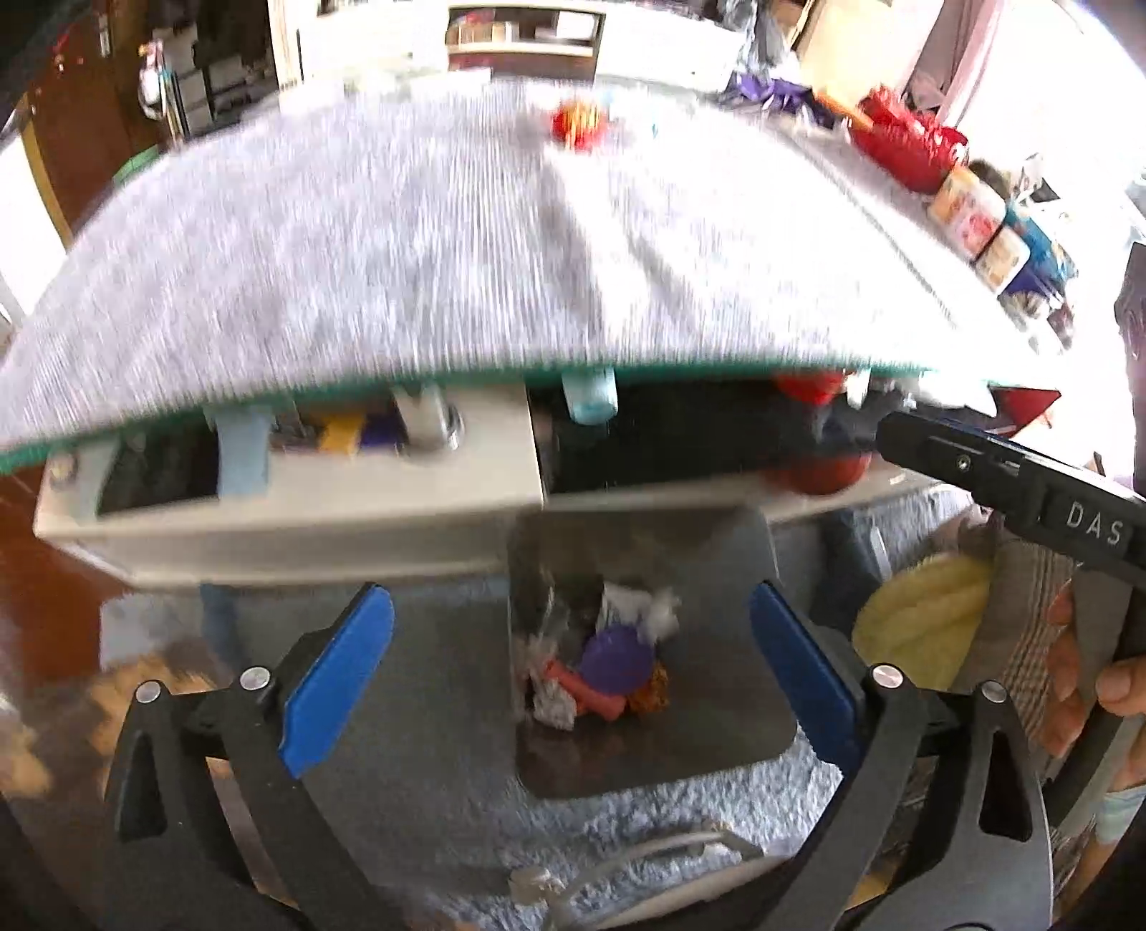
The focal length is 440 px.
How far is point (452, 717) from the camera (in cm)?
40.6
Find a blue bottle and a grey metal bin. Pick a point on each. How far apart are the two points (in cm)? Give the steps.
Blue bottle: at (588, 400), depth ≈ 32.4 cm
Grey metal bin: at (724, 573), depth ≈ 29.0 cm
Offset in the image plane ≈ 15.5 cm
Depth offset = 32.4 − 29.0 = 3.4 cm
Total distance = √(offset in the image plane² + depth offset²) = √(15.5² + 3.4²) = 15.9 cm
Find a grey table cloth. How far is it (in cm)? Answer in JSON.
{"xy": [429, 251], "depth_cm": 17.4}
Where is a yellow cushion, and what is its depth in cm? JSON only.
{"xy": [916, 623], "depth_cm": 35.9}
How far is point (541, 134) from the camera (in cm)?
25.3
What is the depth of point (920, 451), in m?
0.116
